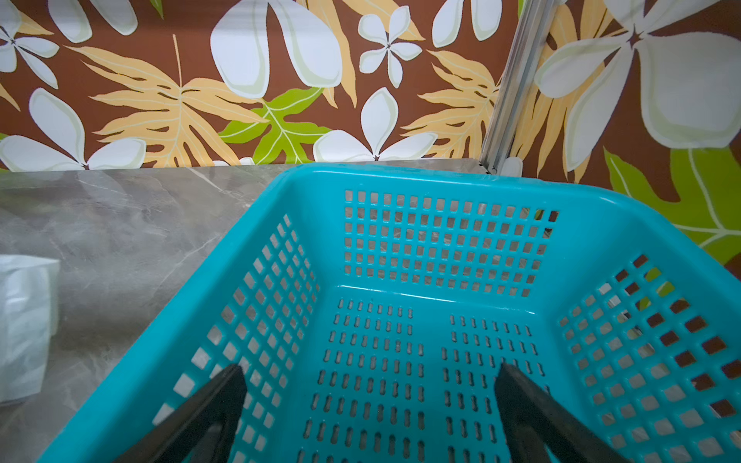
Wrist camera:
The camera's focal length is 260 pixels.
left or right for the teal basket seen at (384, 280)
right
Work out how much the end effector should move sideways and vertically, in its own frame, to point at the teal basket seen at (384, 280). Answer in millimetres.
right: 13, down: 57
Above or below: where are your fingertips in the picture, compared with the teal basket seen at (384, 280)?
below
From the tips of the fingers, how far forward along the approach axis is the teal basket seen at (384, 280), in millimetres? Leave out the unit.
132
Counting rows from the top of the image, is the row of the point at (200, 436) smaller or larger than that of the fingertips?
larger
